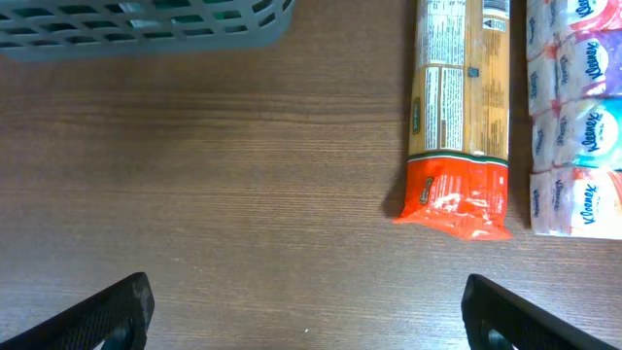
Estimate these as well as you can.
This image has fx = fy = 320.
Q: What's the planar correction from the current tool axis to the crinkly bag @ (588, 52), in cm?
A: 21.5 right, then 5.6 up
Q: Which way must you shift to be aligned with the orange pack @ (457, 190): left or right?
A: right
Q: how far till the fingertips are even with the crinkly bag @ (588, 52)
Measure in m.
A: 0.188
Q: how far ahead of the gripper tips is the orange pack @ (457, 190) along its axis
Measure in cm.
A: 15.8
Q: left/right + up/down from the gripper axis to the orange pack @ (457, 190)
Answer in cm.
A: 12.1 right, then 4.7 down
